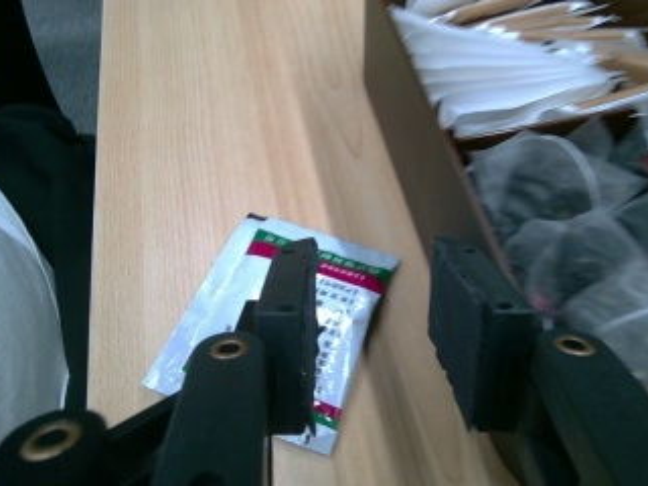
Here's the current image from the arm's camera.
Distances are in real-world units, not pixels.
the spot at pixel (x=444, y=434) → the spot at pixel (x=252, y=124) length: 16.6 centimetres
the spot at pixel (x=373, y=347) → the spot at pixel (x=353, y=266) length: 3.3 centimetres
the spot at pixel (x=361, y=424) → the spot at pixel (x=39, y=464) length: 11.8 centimetres
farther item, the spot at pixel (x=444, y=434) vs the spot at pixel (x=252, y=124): The spot at pixel (x=252, y=124)
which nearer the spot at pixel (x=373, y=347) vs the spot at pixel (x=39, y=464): The spot at pixel (x=39, y=464)
